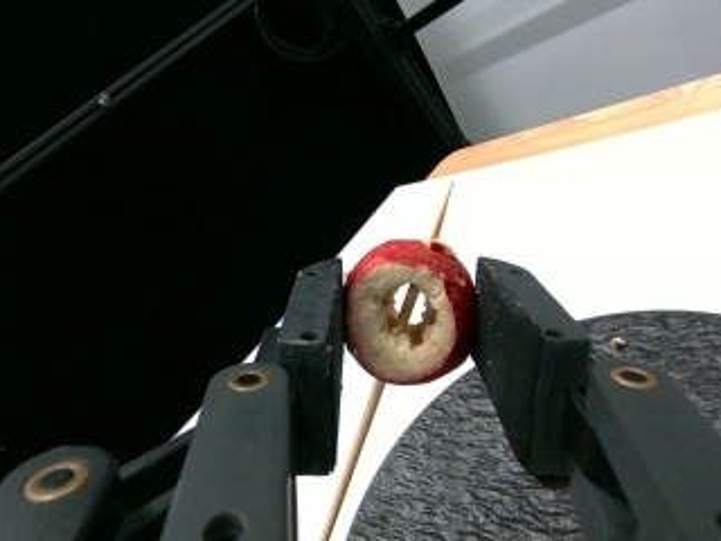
The photo places the surface at (x=98, y=25) at a depth of 1.2 m.
The photo places the surface at (x=176, y=116) at a depth of 1.3 m.
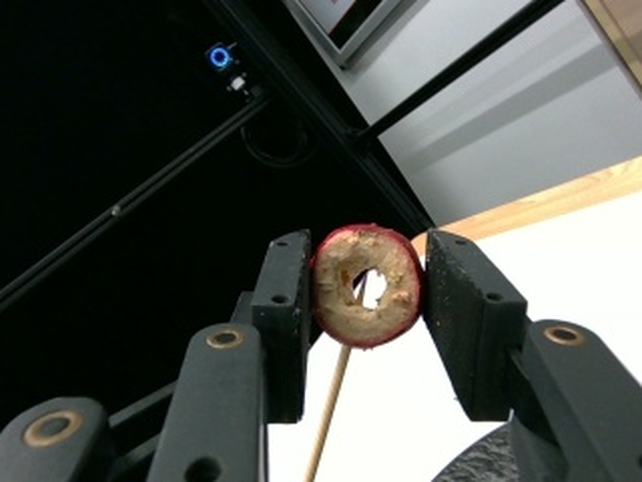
The photo places the surface at (x=560, y=201) at a depth of 0.4 m.
The photo places the surface at (x=73, y=203) at a depth of 1.2 m.
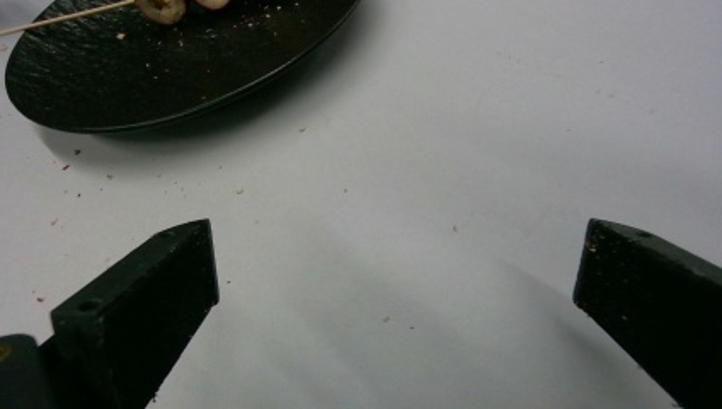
The photo places the surface at (x=41, y=24) at a depth of 0.2 m.
The photo places the surface at (x=72, y=104) at a depth of 0.2 m.
